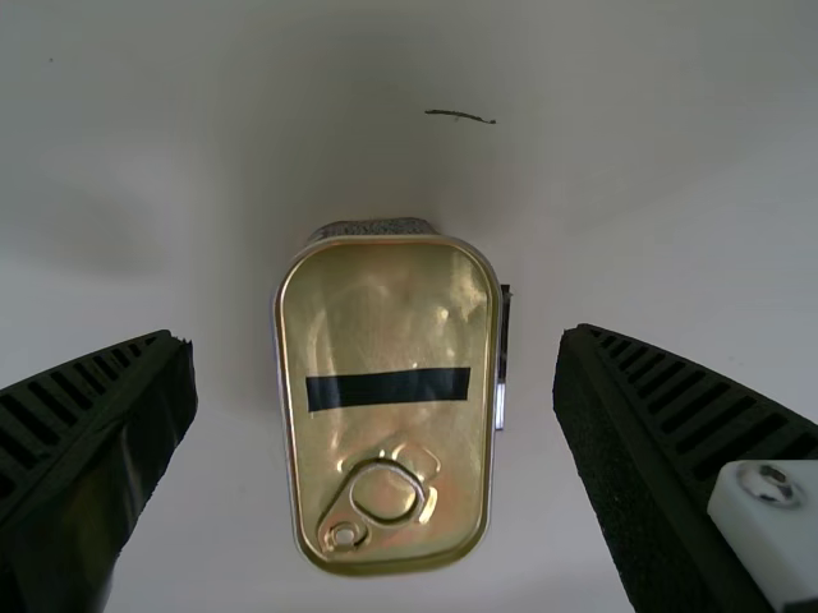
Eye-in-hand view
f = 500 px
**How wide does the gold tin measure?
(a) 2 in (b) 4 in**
(a)

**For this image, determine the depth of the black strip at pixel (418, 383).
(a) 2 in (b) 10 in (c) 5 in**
(c)

